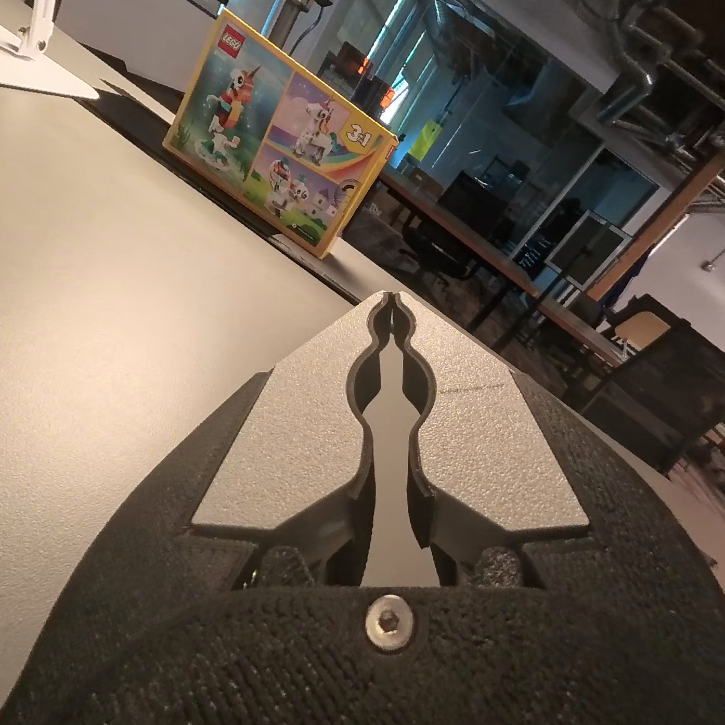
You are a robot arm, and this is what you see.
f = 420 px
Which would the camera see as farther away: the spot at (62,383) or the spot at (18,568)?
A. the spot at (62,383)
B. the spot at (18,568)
A
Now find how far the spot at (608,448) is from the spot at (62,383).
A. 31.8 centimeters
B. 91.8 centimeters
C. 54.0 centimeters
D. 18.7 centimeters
D
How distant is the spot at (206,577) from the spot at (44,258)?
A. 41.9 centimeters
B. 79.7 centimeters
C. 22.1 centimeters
C
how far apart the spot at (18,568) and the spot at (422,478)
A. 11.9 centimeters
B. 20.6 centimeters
A
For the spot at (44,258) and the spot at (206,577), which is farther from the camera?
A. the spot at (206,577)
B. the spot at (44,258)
B
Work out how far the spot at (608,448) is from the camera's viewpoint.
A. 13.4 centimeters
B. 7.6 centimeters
B
